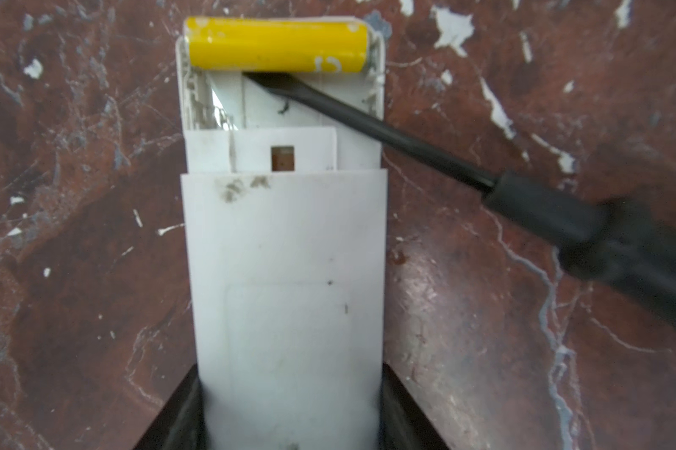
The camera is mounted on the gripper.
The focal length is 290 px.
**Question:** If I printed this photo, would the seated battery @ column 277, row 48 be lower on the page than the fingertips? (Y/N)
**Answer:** N

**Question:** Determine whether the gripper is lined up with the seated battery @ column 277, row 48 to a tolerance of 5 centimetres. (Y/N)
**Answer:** N

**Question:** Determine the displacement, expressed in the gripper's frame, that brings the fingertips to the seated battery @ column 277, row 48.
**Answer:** 0.3 centimetres to the left, 9.1 centimetres up, 1.3 centimetres forward

